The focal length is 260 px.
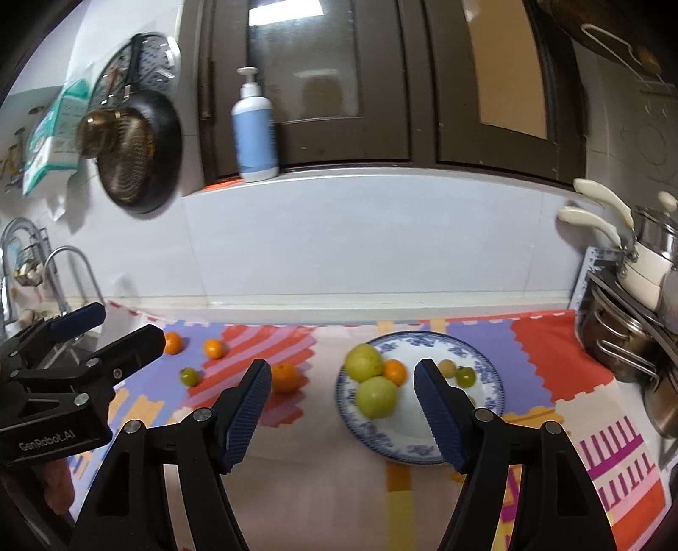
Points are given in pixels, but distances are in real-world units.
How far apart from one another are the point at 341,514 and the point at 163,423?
0.835ft

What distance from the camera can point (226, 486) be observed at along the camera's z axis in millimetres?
197

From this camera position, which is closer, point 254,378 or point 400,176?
point 254,378

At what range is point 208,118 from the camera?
0.334 meters

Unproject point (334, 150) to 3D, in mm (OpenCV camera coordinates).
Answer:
(-12, -222, 369)

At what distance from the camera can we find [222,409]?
0.256ft

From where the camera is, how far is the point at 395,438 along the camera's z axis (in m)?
0.246

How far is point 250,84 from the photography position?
27.3 cm

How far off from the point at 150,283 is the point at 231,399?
1.649 ft

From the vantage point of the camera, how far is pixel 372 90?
1.034ft

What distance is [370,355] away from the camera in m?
0.303

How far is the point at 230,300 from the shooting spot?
1.439 ft

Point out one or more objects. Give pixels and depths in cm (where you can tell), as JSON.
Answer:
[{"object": "small orange", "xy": [395, 371], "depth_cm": 30.8}, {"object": "plate", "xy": [494, 407]}]

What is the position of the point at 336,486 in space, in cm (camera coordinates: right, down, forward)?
(-0.7, 19.1, 20.6)

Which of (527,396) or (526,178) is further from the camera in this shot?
(526,178)

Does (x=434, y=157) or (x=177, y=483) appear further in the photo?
(x=434, y=157)

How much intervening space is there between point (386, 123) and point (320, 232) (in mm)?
204

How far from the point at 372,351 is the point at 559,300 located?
15.69 inches
